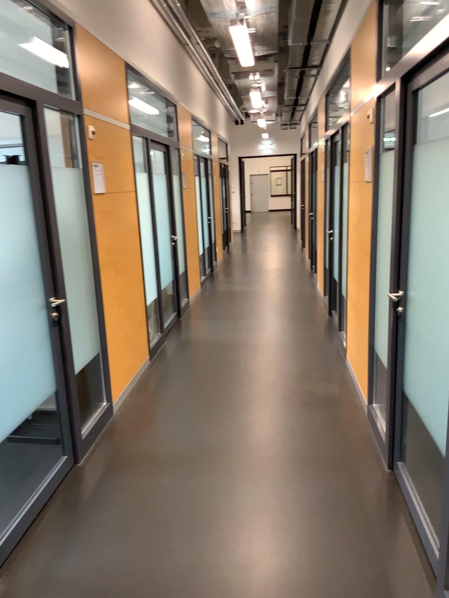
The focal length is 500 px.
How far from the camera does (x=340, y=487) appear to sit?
104 inches

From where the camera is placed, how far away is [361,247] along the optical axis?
3.28 meters

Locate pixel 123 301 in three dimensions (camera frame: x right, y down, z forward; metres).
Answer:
(-0.81, 0.02, 4.03)

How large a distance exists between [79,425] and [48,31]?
8.81 feet

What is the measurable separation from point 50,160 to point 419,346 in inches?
86.7

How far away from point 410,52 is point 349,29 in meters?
2.19

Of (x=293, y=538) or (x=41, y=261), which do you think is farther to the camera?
(x=41, y=261)

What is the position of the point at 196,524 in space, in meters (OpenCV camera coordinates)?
(-0.13, 1.08, 2.40)

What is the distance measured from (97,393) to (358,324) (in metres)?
1.87

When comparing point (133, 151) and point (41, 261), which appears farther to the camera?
point (133, 151)

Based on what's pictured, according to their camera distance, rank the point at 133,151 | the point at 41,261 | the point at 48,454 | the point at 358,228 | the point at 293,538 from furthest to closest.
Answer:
1. the point at 133,151
2. the point at 358,228
3. the point at 48,454
4. the point at 41,261
5. the point at 293,538

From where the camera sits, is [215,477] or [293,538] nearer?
[293,538]

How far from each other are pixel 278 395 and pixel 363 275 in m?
1.16

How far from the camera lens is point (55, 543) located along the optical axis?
2.33m

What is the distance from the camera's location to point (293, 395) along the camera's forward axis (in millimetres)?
3802

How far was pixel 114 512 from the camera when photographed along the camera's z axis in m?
2.52

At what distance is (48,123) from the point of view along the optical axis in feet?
9.04

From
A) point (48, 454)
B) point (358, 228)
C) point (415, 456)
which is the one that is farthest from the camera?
point (358, 228)

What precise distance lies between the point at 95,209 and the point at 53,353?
114 cm

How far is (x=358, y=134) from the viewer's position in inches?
127

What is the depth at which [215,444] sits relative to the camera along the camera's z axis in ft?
10.3

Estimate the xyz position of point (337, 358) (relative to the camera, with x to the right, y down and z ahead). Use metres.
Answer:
(1.03, 0.54, 4.54)

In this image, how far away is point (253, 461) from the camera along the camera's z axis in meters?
2.94
